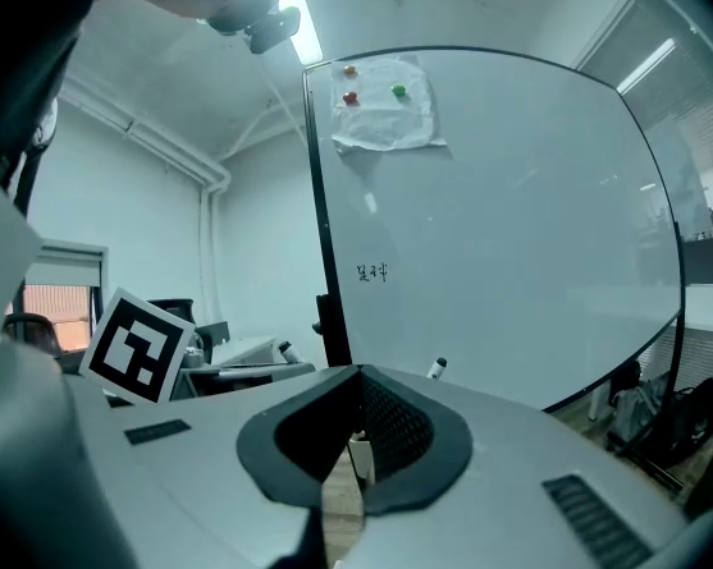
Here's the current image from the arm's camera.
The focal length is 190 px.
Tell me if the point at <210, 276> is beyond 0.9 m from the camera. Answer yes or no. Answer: yes
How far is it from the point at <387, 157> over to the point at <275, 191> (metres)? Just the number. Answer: 2.28
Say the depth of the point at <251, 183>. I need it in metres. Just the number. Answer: 2.14
